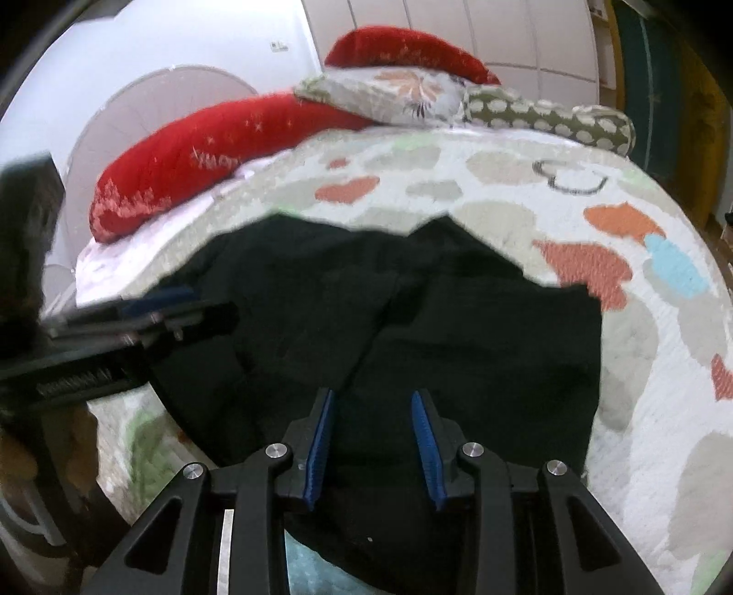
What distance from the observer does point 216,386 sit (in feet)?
0.500

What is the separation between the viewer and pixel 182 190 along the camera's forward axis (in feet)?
1.923

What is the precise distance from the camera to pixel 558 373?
0.113 meters

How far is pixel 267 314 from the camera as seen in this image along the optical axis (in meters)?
0.180

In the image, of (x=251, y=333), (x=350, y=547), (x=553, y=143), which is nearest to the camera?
(x=350, y=547)

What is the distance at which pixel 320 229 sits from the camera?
219mm

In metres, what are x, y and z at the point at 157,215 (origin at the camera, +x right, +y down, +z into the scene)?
(-0.627, -0.325, 0.619)

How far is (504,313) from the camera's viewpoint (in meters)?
0.140

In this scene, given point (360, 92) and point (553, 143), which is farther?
point (360, 92)

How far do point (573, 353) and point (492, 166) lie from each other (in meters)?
0.321

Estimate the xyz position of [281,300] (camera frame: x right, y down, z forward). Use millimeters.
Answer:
(-59, -17, 184)

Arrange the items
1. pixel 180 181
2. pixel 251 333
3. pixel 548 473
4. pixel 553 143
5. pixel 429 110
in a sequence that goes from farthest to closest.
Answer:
pixel 180 181 → pixel 429 110 → pixel 553 143 → pixel 251 333 → pixel 548 473

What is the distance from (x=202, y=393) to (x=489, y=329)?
17.0cm

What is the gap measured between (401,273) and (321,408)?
0.338 feet

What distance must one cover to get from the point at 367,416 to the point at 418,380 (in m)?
0.029

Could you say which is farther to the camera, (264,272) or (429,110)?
(429,110)

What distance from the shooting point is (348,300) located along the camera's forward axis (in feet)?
0.541

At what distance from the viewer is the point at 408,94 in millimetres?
501

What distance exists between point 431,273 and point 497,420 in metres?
0.097

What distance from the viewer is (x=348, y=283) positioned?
0.172 m

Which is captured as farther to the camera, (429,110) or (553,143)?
(429,110)

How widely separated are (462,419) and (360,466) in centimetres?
5.0

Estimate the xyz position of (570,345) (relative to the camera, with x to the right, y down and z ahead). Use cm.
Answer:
(10.4, 1.0, 11.9)
